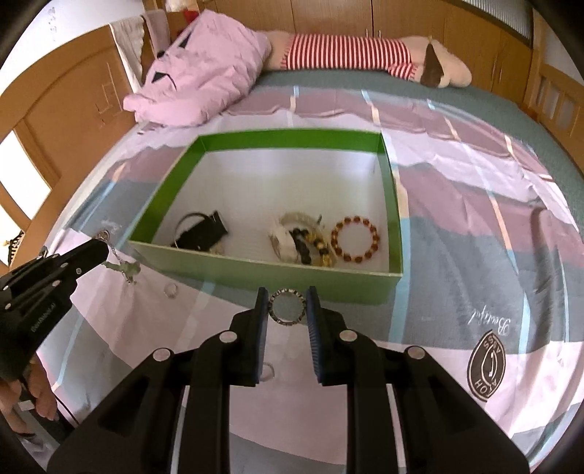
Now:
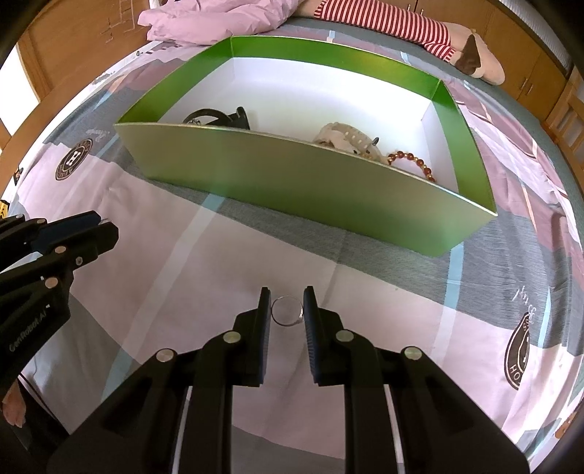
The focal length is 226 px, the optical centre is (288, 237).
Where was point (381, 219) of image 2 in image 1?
[318, 290]
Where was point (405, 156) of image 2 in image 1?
[352, 220]
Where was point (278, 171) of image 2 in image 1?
[239, 272]
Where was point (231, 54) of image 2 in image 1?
[205, 151]
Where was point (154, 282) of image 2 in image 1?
[176, 344]
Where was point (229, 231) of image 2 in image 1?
[221, 307]
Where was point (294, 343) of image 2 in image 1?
[269, 378]
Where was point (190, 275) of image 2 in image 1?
[199, 339]
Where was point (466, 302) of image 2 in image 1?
[414, 336]
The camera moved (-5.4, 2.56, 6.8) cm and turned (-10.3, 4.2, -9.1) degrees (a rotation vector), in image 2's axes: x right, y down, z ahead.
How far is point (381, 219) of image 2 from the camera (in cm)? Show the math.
Same point in image 1: (318, 290)
Lens distortion: small
Without the rotation = (318, 290) rotated by (10.3, -4.2, 9.1) degrees = (295, 251)
Shift in x = 295 − 381 = -86 px
Pixels from centre = 295 − 288 = 7 px
Depth = (focal length × move right − pixels from centre × move ahead) / shift = (226 × (-5.4) − 7 × 6.8) / (-86) = (-1220.4 − 47.6) / (-86) = -1268 / (-86) = 14.7 cm
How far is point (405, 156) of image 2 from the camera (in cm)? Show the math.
Same point in image 1: (352, 220)
Lens distortion: too large to triangulate
Depth ≈ 19.6 cm
